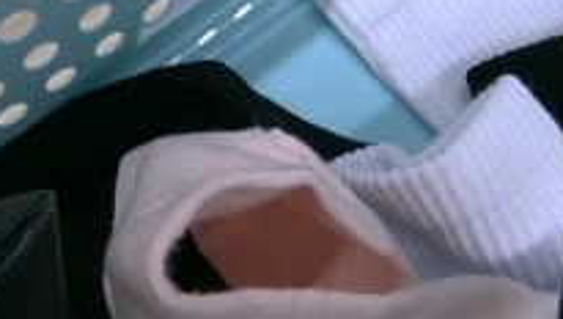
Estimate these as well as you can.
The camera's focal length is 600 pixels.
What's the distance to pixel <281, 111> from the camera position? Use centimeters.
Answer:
I'd say 16.0 cm.
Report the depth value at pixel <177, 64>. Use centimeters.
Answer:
Approximately 15.4 cm.
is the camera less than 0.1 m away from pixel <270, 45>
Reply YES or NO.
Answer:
NO
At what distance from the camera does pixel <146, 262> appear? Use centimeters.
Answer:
It's 7.8 cm away.
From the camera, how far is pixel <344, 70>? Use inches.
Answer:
It's roughly 7.0 in from the lens.
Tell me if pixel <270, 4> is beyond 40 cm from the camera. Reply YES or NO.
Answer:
NO
